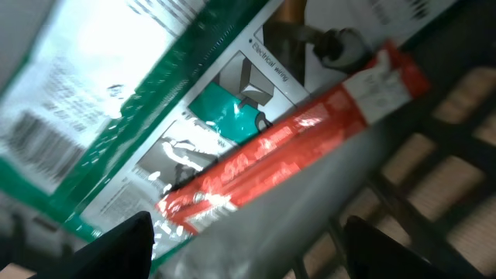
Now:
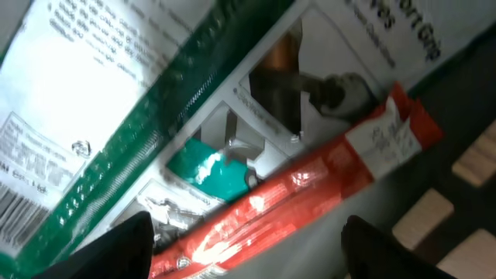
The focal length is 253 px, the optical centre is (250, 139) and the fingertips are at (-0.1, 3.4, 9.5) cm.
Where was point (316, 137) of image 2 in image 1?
[318, 86]
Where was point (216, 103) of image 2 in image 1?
[234, 52]
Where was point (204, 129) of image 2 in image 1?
[223, 76]
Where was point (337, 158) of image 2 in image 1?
[336, 103]
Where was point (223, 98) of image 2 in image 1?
[240, 47]
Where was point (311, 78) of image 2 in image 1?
[316, 31]
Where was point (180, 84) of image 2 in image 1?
[204, 35]
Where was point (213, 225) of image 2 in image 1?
[226, 164]
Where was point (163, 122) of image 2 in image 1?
[188, 68]
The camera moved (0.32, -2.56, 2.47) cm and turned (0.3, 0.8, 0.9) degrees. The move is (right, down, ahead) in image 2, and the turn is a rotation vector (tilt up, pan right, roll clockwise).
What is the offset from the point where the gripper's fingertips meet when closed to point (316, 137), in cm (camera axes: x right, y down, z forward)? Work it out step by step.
Match in image 1: (318, 86)
Lens distortion: small
Corrected for the turn = (318, 86) rotated by (-0.3, -0.8, -0.9) degrees = (313, 87)
Shift in y = 87 − 137 = -50 px
Pixels from centre = 87 − 139 = -52 px
Depth = (focal length × move down − pixels from centre × move ahead) ÷ shift = (253 × (-2.56) − (-52) × 2.47) ÷ (-50) = (-647.68 − (-128.44)) ÷ (-50) = -519.24 ÷ (-50) = 10.4 cm
Right of the camera = (x − centre x) × depth ÷ focal length = (316 − 250) × 10.4 ÷ 253 = 2.7 cm
Down from the camera = (y − centre y) × depth ÷ focal length = (137 − 139) × 10.4 ÷ 253 = -0.1 cm
From the fingertips = (right, down, depth) − fingertips = (2.7, -0.1, 10.4) − (-0.1, 3.4, 9.5) = (2.8, -3.5, 0.9) cm
Between the fingers? no
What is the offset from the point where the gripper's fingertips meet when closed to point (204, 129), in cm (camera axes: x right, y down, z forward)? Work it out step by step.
Match in image 1: (223, 76)
Lens distortion: small
Corrected for the turn = (223, 76) rotated by (-0.3, -0.8, -0.9) degrees = (218, 78)
Shift in y = 78 − 129 = -51 px
Pixels from centre = 78 − 139 = -61 px
Depth = (focal length × move down − pixels from centre × move ahead) ÷ shift = (253 × (-2.56) − (-61) × 2.47) ÷ (-51) = (-647.68 − (-150.67)) ÷ (-51) = -497.01 ÷ (-51) = 9.7 cm
Right of the camera = (x − centre x) × depth ÷ focal length = (204 − 250) × 9.7 ÷ 253 = -1.8 cm
Down from the camera = (y − centre y) × depth ÷ focal length = (129 − 139) × 9.7 ÷ 253 = -0.4 cm
From the fingertips = (right, down, depth) − fingertips = (-1.8, -0.4, 9.7) − (-0.1, 3.4, 9.5) = (-1.7, -3.8, 0.2) cm
Between the fingers? no
